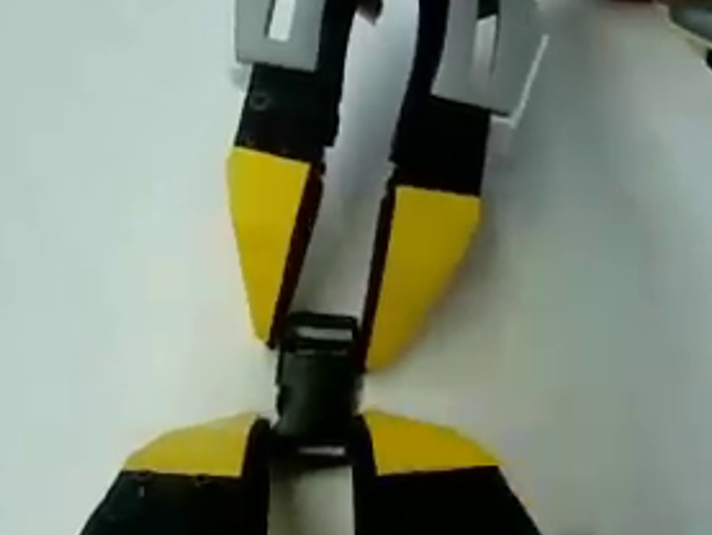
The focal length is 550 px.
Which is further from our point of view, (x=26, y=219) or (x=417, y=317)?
(x=26, y=219)

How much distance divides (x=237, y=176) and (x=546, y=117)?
0.14 m

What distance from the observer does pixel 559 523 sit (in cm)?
12.0

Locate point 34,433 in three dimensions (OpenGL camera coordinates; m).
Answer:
(-0.082, -0.048, -0.123)

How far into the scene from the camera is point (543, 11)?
0.890 feet

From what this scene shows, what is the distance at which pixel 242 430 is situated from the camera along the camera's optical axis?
3.91 inches

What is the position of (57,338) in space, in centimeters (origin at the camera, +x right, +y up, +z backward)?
(-8.4, -2.4, -14.0)

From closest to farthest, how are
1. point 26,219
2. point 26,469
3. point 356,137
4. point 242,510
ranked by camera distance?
1. point 242,510
2. point 26,469
3. point 26,219
4. point 356,137

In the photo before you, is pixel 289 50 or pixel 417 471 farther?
pixel 289 50

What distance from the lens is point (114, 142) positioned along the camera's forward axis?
7.48 inches

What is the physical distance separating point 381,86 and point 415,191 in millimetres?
110

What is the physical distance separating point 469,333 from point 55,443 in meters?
0.12

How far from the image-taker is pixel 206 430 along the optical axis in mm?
98

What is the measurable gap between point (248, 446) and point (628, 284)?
0.13 m

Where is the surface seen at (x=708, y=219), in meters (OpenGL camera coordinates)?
(0.139, 0.011, -0.181)

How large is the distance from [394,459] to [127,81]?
19.8cm

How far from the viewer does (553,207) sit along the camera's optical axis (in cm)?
18.3

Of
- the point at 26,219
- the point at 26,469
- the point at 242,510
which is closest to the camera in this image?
the point at 242,510

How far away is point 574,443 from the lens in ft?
0.44

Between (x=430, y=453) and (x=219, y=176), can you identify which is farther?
(x=219, y=176)

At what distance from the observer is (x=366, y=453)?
9.6 centimetres

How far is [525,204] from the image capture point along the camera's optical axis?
0.18 m

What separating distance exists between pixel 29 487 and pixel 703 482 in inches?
7.05
